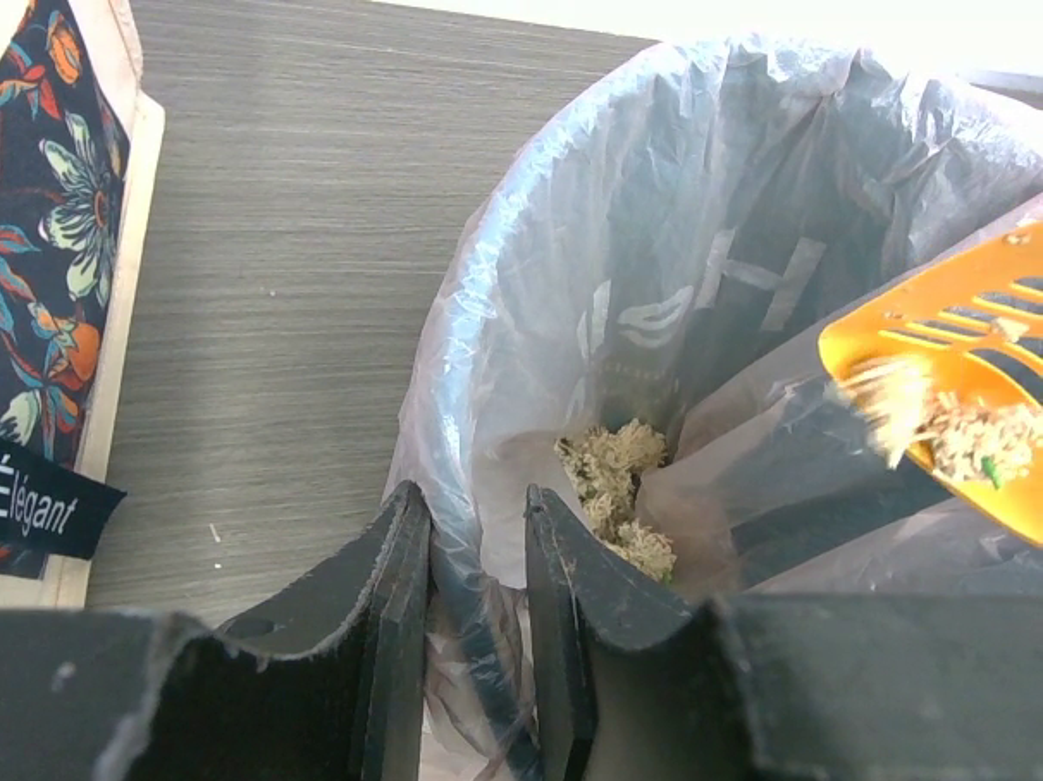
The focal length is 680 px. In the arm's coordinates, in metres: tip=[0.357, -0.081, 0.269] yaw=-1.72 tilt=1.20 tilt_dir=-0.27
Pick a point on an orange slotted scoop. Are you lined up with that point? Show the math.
Orange slotted scoop: at (968, 313)
Spot straight below the gripper: (357, 579)
Error right in the picture ≈ 0.121 m
Error up in the picture ≈ 0.048 m
Picture right, in the arm's axes = (cos(yaw), sin(yaw)) = (cos(-1.72), sin(-1.72)) = (-0.149, -0.989)
Picture up, in the arm's axes = (-sin(yaw), cos(yaw)) = (0.989, -0.149)
Move = error right × picture right + error up × picture up = 0.121 × (-0.149, -0.989) + 0.048 × (0.989, -0.149) = (0.029, -0.127) m
Target = tip + move = (0.357, -0.081) + (0.029, -0.127) = (0.386, -0.208) m
Length of the move = √(0.029² + (-0.127)²) = 0.130 m
Lined up (within 0.02 m)? 0.130 ≥ 0.02, so no
